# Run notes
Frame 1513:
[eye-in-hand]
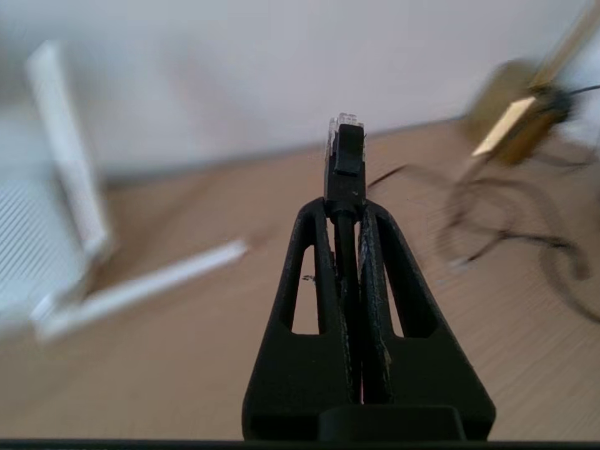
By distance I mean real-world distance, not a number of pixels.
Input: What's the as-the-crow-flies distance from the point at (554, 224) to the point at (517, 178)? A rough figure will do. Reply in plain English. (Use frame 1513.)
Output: 9 centimeters or so.
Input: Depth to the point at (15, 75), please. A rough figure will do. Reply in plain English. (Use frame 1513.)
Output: It's about 28 centimeters away.
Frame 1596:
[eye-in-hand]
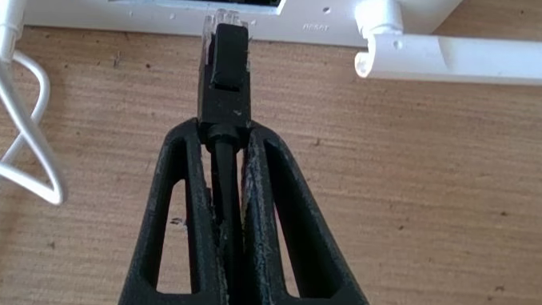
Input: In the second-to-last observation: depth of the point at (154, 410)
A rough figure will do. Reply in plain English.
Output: 31 centimeters or so.
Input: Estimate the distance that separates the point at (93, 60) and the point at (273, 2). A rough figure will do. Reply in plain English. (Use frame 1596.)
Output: ~6 centimeters
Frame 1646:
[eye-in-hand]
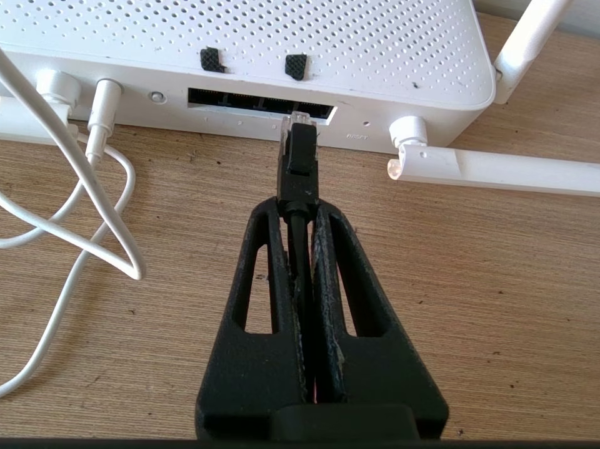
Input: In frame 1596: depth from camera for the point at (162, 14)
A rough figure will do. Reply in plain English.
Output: Roughly 16 centimeters.
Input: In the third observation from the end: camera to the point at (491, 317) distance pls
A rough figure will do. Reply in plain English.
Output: Close to 43 centimeters.
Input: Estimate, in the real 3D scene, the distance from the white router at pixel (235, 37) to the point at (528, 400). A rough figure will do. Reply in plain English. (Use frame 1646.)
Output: Close to 17 centimeters.
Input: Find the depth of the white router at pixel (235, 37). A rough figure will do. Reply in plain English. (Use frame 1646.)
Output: 14 centimeters or so.
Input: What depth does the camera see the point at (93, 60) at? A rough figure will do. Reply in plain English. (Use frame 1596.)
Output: The camera is 16 centimeters from the point at (93, 60).
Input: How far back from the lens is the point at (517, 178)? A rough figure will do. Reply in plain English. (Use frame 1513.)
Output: Estimated at 60 centimeters.
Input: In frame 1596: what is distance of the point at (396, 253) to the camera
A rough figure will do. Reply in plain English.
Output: That's 17 centimeters.
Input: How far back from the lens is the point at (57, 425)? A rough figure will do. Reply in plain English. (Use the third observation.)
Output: I'd say 11 centimeters.
